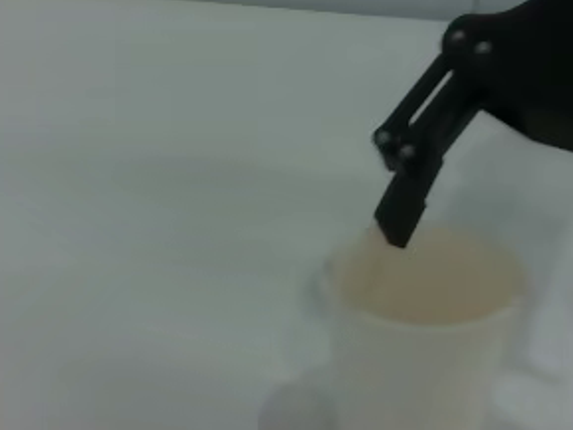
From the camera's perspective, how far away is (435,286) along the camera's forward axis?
0.453m

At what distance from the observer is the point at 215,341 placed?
0.515 metres

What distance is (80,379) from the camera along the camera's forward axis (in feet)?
1.600

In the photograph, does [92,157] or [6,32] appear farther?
[6,32]

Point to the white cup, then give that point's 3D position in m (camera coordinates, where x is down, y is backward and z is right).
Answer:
(421, 359), at (0.048, -0.403, 0.045)

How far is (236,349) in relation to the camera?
510mm

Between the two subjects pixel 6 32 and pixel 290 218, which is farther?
pixel 6 32

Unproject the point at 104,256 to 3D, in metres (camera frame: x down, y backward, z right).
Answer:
(0.020, -0.569, -0.087)

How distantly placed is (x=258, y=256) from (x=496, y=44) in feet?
0.705

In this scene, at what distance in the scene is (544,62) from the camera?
1.260ft

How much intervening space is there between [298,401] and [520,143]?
271 mm

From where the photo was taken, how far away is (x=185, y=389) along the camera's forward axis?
0.486 metres

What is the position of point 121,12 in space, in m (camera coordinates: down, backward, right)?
(-0.141, -0.843, -0.115)

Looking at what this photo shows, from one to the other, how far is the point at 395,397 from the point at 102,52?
1.424 feet

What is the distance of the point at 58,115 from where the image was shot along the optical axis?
2.294 ft

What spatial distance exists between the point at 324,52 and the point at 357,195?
19.2 cm

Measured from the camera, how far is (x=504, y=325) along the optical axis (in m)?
0.406

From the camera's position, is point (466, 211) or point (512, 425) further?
point (466, 211)
